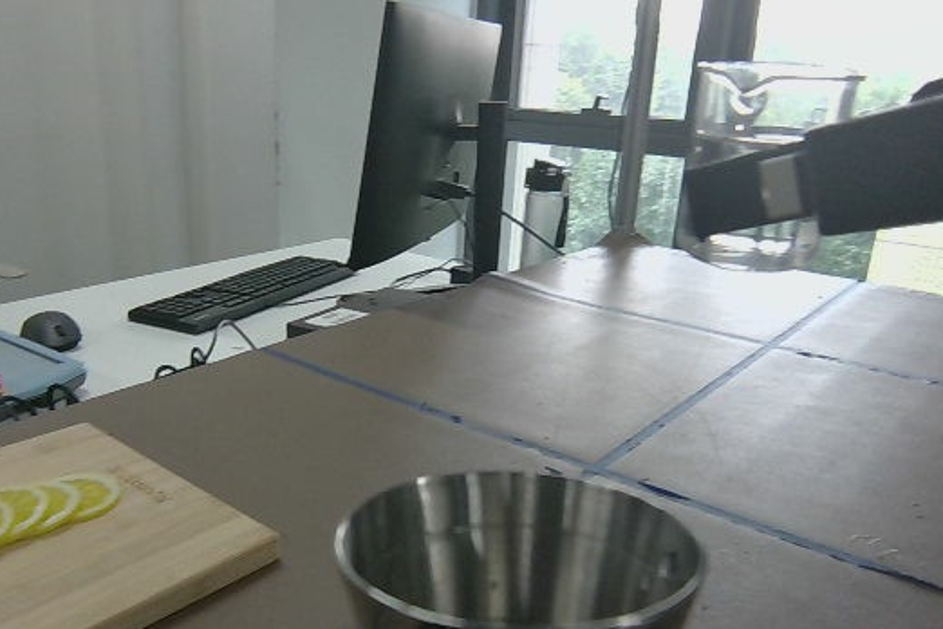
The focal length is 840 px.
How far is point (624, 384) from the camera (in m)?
0.821
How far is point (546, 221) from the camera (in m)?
1.411
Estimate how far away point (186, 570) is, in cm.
47.6
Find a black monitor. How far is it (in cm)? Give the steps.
Position in the image: (438, 58)
Opposite edges: (409, 249), (444, 13)
Apparent size = sqrt((444 - 409)^2 + (249 - 13)^2) = 239 px
Actual size ≈ 31.7 cm
Depth = focal length * actual size / apparent size = 840 * 31.7 / 239 = 111.4 cm
